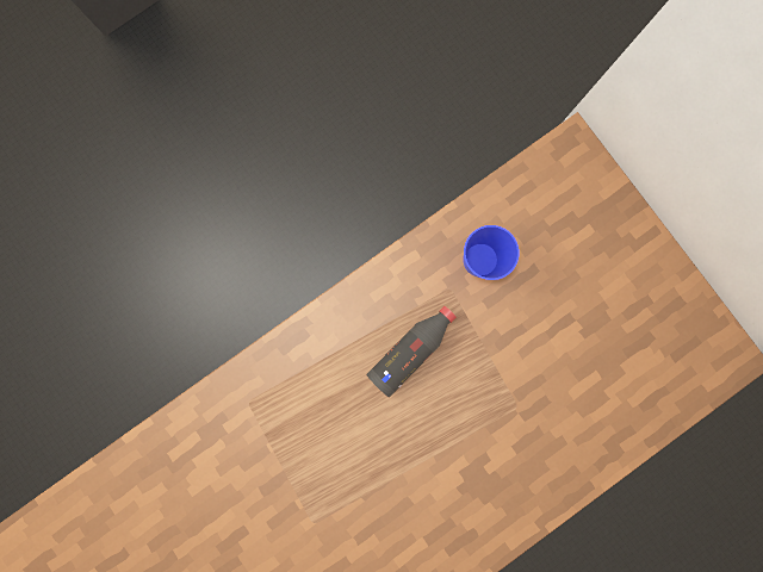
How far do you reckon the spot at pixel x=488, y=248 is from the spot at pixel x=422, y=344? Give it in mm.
Around 219 millimetres
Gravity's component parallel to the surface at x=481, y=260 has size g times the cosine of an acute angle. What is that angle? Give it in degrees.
Around 90 deg
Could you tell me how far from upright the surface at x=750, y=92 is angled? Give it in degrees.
Around 0 deg
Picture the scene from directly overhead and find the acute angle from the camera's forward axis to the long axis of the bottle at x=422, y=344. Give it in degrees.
Around 46 deg
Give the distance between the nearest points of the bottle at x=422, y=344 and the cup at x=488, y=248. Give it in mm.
Around 73 millimetres
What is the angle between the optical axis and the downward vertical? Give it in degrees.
Around 4 deg
